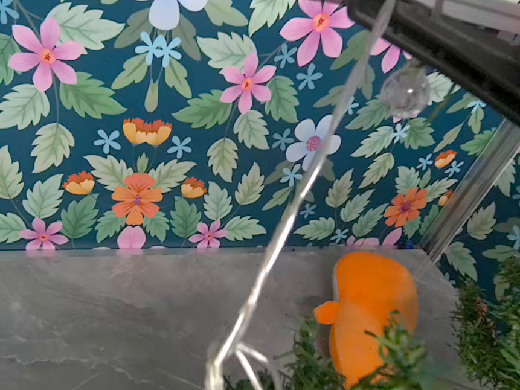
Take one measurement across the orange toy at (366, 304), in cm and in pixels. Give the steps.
Real span ≈ 14.9 cm
Opposite edges: (329, 346), (402, 266)
Apparent span = √((402 − 329)² + (346 − 266)²) = 108 px
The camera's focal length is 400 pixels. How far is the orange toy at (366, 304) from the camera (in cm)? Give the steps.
Distance = focal length × real span / apparent span = 400 × 14.9 / 108 = 55.2 cm
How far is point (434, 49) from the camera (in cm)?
13.1
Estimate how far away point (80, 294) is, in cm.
52.1
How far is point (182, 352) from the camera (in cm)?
49.4
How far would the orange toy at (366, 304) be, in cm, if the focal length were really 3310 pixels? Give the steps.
Distance = focal length × real span / apparent span = 3310 × 14.9 / 108 = 456.7 cm
